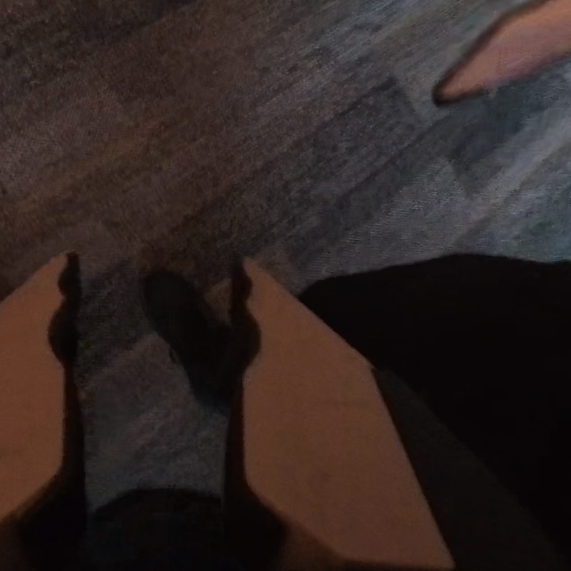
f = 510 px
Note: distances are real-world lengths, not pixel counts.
Based on this photo, what's the distance between point x=49, y=520 and point x=334, y=148? Reply in plain English.
About 47.3 inches apart.

Looking at this photo, what's the depth of point x=334, y=148? Reply in plain English.
47.7 inches.

At what distance from the camera does point x=401, y=96 appear? Reply in plain English.
52.3 inches from the camera.

Looking at this photo, what's the depth of point x=450, y=466? Reply in plain English.
Roughly 3.2 inches.

Which is further off, point x=335, y=107 or point x=49, y=520? Reply in plain English.
Point x=335, y=107.

Along the viewing direction, how far away is point x=246, y=74? Reply in plain English.
Looks like 44.1 inches.

